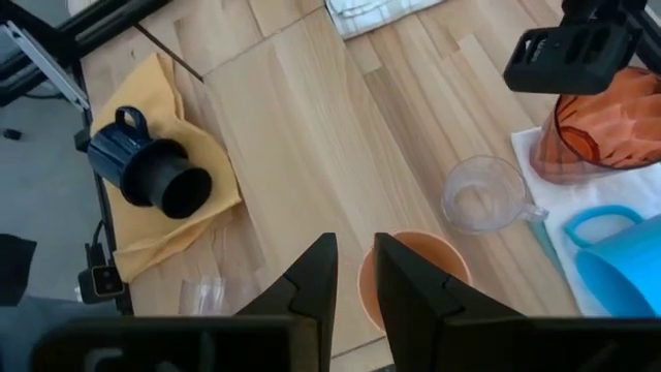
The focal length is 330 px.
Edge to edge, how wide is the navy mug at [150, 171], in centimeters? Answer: 9.6cm
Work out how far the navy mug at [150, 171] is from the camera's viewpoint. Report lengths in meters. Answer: 0.423m
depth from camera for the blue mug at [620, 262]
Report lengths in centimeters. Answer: 26.9cm
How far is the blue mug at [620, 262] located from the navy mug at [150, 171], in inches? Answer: 19.6in
